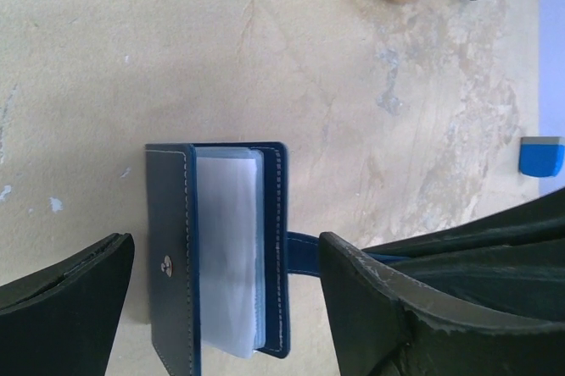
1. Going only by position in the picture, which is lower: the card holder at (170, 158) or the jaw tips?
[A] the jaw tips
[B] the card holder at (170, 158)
[A] the jaw tips
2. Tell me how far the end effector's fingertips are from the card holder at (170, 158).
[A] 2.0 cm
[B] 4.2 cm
[B] 4.2 cm
